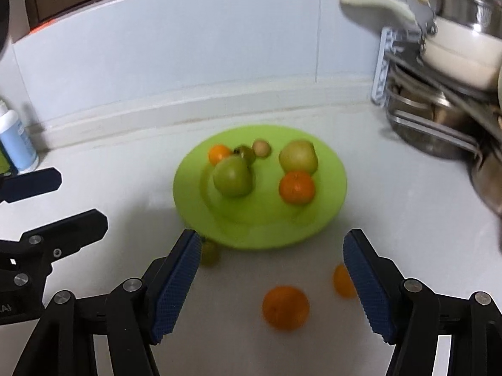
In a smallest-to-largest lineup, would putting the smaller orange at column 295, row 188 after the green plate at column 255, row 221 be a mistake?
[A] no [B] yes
B
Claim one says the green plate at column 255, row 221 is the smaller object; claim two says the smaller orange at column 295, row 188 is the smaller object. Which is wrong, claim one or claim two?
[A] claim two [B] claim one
B
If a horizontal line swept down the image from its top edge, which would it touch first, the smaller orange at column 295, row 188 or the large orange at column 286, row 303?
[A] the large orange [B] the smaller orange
B
